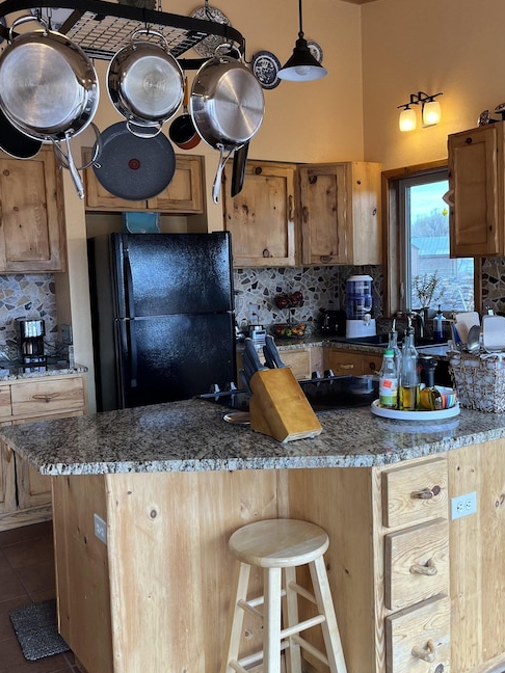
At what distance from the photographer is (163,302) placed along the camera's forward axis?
162 inches

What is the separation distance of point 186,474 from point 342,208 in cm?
326

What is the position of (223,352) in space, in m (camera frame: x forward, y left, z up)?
(4.33, 0.18, -0.10)

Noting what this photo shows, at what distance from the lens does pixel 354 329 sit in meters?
5.12

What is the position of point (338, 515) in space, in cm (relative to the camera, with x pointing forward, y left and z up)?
(218, -27, -56)

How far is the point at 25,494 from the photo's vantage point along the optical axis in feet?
13.4

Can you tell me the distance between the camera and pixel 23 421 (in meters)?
4.01

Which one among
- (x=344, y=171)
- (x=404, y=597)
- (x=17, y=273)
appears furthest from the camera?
(x=344, y=171)

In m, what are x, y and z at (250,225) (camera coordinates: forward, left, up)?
(4.86, 0.01, 0.77)

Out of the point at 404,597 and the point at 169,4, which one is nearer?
the point at 404,597

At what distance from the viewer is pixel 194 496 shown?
2235mm

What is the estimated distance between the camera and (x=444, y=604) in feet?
7.14

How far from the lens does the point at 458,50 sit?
451 cm

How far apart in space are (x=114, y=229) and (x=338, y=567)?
126 inches

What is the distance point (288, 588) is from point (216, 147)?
148cm

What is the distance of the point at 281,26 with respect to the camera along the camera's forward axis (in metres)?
4.96

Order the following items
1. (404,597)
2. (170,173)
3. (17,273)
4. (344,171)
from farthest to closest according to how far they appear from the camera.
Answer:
1. (344,171)
2. (17,273)
3. (170,173)
4. (404,597)

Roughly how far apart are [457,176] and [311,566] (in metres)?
2.92

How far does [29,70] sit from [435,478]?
5.38 feet

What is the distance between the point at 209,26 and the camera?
2.14 metres

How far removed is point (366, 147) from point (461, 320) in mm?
3158

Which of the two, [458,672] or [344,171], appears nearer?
[458,672]
